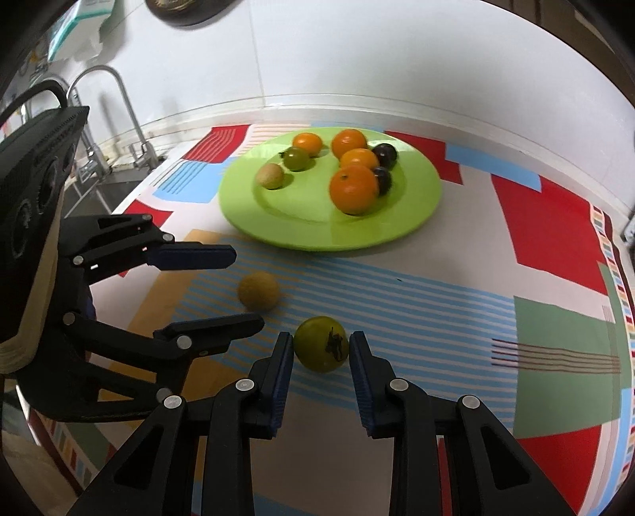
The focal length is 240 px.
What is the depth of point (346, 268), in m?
0.175
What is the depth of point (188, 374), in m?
0.133
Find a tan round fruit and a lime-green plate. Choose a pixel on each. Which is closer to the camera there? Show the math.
Tan round fruit: pixel (258, 289), depth ≈ 14.5 cm
Lime-green plate: pixel (296, 215), depth ≈ 20.5 cm
Compare the depths: 14.5 < 20.5
Closer to the camera: tan round fruit
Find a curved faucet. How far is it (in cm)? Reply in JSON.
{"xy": [149, 158], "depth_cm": 33.3}
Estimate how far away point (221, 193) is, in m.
0.212
